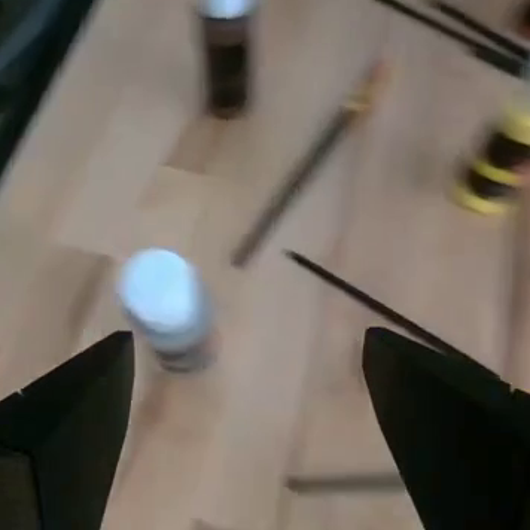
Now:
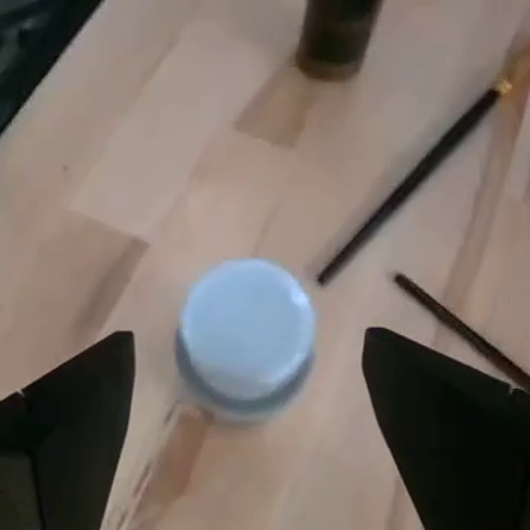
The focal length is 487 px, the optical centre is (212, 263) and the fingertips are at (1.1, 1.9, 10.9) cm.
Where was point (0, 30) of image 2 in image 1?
out of view
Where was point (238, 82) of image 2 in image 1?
[161, 131]
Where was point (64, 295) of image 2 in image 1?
[58, 303]
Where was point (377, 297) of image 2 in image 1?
[278, 270]
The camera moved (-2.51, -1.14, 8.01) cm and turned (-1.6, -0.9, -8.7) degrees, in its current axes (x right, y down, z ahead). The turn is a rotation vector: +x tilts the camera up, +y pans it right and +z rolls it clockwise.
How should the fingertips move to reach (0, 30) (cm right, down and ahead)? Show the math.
In image 1: out of view, so can't triangulate
Depth ~ 23.9 cm
Right of the camera ~ -10.5 cm
Down from the camera ~ -11.6 cm
Offset = (right, down, depth) - fingertips = (-10.5, -11.6, 23.9) - (1.1, 1.9, 10.9) = (-11.6, -13.5, 13.0) cm
Would the fingertips close on that exact spot? no
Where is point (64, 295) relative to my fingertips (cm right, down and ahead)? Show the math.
In image 1: (58, 303)
Lens distortion: small
Corrected for the turn = (58, 303) rotated by (1.6, 0.9, 8.7) degrees = (63, 266)
Parallax in y = 266 - 295 = -29 px
Pixels from centre = 266 - 263 = 3 px
Depth = (focal length * move down - pixels from centre * move ahead) / parallax = (487 * (-1.14) - 3 * 8.01) / (-29) = (-555.18 - 24.03) / (-29) = -579.21 / (-29) = 20.0 cm
Right of the camera = (x - centre x) * depth / focal length = (64 - 212) * 20.0 / 487 = -6.1 cm
Down from the camera = (y - centre y) * depth / focal length = (295 - 263) * 20.0 / 487 = 1.3 cm
Offset = (right, down, depth) - fingertips = (-6.1, 1.3, 20.0) - (1.1, 1.9, 10.9) = (-7.2, -0.6, 9.1) cm
Would the fingertips close on that exact spot? no
